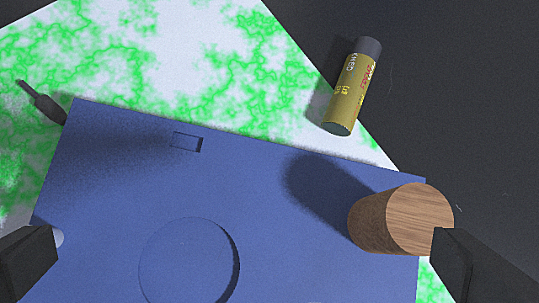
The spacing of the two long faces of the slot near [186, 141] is 9 mm.
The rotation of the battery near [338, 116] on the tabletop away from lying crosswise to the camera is 68 deg.
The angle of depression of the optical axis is 74 deg.
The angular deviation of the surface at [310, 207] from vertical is 90 deg.
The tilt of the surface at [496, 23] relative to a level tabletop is 0 deg.
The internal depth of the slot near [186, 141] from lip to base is 3 mm.
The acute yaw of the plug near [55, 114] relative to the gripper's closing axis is 40 deg.
